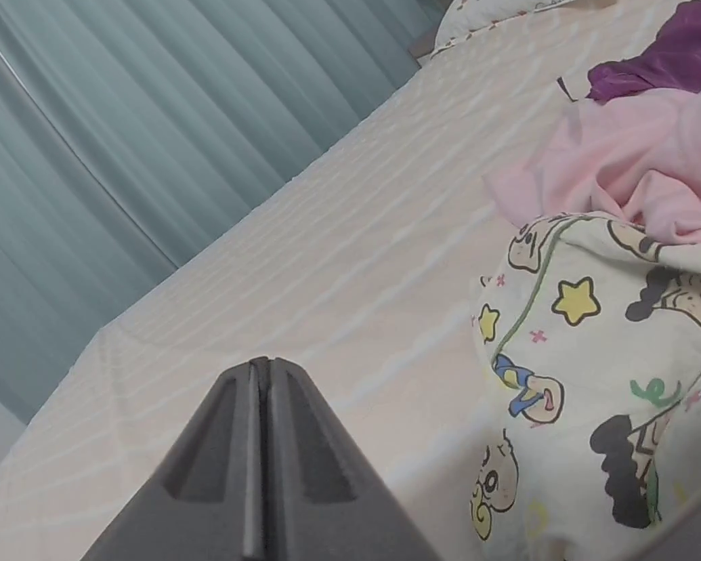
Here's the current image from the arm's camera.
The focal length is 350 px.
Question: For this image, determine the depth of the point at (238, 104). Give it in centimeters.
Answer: 118.3 centimetres

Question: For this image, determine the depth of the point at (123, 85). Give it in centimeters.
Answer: 102.3 centimetres

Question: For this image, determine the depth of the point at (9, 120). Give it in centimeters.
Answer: 92.2 centimetres

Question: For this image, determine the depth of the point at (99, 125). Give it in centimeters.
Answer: 106.1 centimetres

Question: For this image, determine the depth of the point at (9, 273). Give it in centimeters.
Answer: 121.7 centimetres

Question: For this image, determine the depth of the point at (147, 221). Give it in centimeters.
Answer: 128.7 centimetres

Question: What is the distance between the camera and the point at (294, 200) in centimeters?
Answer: 82.5 centimetres

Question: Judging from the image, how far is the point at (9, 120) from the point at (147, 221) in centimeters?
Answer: 80.6 centimetres

